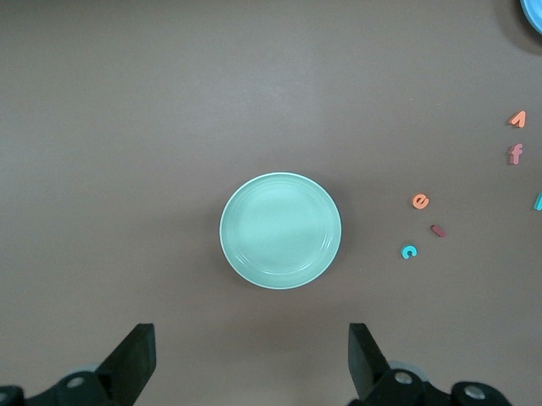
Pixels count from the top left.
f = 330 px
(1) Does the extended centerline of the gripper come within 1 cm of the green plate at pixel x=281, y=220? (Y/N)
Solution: N
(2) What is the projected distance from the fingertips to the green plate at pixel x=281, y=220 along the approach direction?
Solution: 0.390 m or so.
